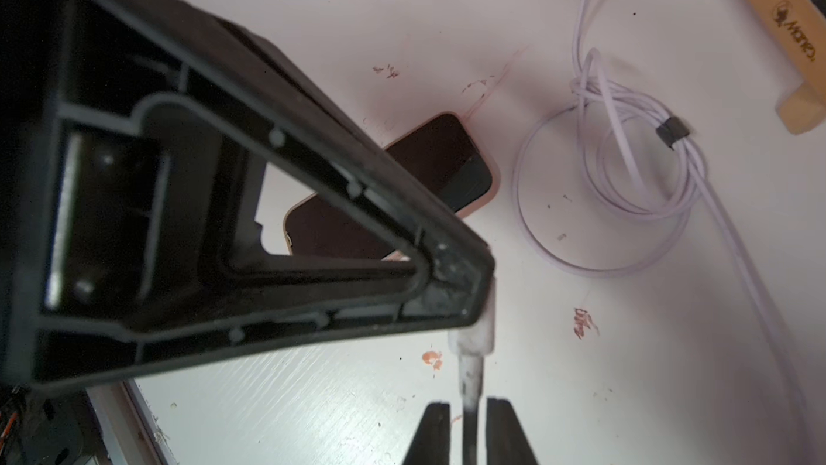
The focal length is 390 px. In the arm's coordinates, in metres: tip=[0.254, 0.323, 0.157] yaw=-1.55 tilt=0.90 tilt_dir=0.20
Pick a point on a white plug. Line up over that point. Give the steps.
White plug: at (477, 334)
Going straight down, the gripper lands at: (520, 404)
Error right in the picture ≈ 0.006 m (measured parallel to the ground, though from here the point appears left of the landing spot)
Error up in the picture ≈ 0.018 m
Picture right, in the arm's axes = (cos(yaw), sin(yaw)) = (cos(-1.55), sin(-1.55)) = (0.021, -1.000)
Picture up, in the arm's axes = (-sin(yaw), cos(yaw)) = (1.000, 0.021)
Move = error right · picture right + error up · picture up = 0.006 · (0.021, -1.000) + 0.018 · (1.000, 0.021) = (0.018, -0.006) m
New position = tip + move = (0.254, 0.323) + (0.018, -0.006) = (0.272, 0.317) m
Length of the move = √(0.018² + (-0.006)²) = 0.019 m
Lined up already (within 0.02 m)? 0.019 < 0.02, so yes
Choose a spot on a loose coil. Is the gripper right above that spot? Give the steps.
Loose coil: at (594, 269)
Going straight down, the gripper lands at: (520, 404)
Error right in the picture ≈ 0.048 m
Error up in the picture ≈ 0.070 m
Picture right, in the arm's axes = (cos(yaw), sin(yaw)) = (cos(-1.55), sin(-1.55)) = (0.021, -1.000)
Picture up, in the arm's axes = (-sin(yaw), cos(yaw)) = (1.000, 0.021)
Move = error right · picture right + error up · picture up = 0.048 · (0.021, -1.000) + 0.070 · (1.000, 0.021) = (0.071, -0.047) m
New position = tip + move = (0.254, 0.323) + (0.071, -0.047) = (0.325, 0.276) m
Length of the move = √(0.071² + (-0.047)²) = 0.085 m
Lined up (within 0.02 m)? 0.085 ≥ 0.02, so no
